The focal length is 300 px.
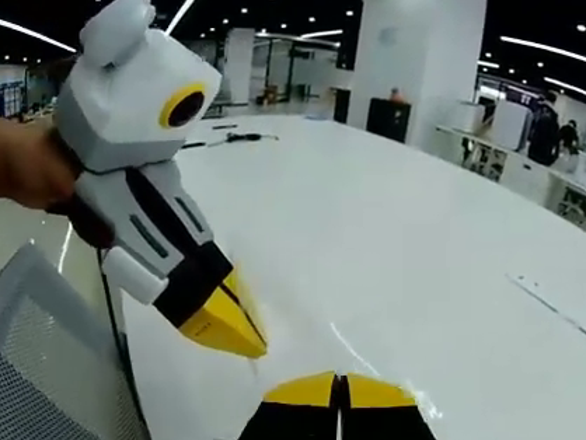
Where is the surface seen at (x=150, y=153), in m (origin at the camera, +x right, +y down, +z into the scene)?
(-0.079, -0.036, 0.147)

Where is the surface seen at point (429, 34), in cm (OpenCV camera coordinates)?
(107.7, -159.2, 193.7)

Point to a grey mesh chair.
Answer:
(28, 404)

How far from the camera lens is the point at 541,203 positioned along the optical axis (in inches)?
61.67

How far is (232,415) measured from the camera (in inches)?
9.18

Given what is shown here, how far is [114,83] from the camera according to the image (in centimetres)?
10.0

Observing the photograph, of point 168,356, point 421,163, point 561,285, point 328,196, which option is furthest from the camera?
point 421,163

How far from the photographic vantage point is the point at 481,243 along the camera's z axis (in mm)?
536

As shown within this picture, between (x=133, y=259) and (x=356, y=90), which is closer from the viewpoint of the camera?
(x=133, y=259)

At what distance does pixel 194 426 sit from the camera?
0.217 meters

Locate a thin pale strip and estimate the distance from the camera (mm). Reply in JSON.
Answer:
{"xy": [568, 311], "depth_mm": 330}

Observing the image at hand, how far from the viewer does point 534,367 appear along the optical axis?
25.2cm

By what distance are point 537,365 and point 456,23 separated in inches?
113.46

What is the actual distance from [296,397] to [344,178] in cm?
76.2

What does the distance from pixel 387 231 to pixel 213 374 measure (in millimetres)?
415

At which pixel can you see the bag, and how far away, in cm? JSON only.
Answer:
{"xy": [362, 349], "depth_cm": 31.1}

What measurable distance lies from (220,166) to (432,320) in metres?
0.710

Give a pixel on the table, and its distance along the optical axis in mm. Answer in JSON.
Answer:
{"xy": [450, 236], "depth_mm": 555}

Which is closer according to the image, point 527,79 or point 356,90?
point 356,90

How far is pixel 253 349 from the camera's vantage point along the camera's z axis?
0.501 feet

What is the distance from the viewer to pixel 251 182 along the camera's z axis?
743 mm
